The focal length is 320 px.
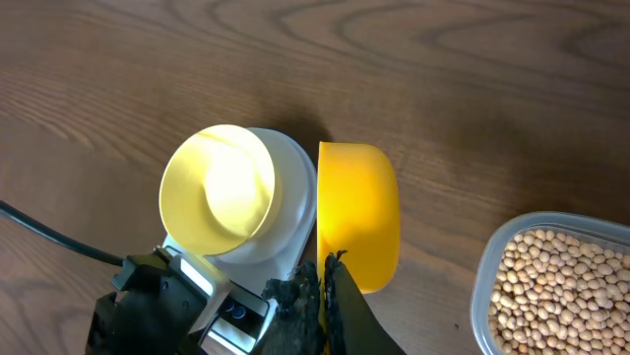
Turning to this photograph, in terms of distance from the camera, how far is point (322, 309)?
0.07m

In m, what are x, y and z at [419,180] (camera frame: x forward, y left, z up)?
(0.317, -0.107, -0.005)

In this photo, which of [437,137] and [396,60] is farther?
[396,60]

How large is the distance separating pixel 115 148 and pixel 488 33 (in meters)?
0.49

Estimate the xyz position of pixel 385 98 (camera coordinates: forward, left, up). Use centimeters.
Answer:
(35.0, -8.1, 8.5)

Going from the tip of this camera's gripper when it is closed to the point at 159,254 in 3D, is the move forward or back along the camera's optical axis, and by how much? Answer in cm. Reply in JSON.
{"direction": "forward", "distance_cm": 12.7}

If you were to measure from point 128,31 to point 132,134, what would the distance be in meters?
0.19

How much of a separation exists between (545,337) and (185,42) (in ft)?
1.71

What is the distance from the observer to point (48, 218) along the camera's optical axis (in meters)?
0.45

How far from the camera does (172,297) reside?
21.1cm

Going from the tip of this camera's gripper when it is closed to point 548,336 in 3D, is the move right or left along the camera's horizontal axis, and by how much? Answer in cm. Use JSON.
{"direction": "right", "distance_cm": 16.2}

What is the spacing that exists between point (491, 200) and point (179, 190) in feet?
0.98

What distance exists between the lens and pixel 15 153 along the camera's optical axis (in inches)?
20.07

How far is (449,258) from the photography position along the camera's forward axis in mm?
292

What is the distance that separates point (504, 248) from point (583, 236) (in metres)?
0.05

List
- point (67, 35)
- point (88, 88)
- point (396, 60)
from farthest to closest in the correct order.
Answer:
1. point (67, 35)
2. point (88, 88)
3. point (396, 60)

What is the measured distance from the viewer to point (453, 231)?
0.974 feet

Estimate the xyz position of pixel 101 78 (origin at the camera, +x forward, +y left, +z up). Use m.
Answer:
(0.495, 0.329, 0.152)

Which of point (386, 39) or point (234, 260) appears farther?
point (386, 39)

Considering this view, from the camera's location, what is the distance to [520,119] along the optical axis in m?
0.30

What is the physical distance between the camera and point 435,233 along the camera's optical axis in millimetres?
301

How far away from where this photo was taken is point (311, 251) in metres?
0.33

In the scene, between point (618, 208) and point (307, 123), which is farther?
point (307, 123)

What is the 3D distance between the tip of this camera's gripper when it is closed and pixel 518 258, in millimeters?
201

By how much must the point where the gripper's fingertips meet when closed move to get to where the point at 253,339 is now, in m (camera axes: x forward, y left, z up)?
(0.214, 0.057, -0.124)

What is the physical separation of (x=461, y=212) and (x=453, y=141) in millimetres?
71

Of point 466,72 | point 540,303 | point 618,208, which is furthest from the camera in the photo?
point 466,72
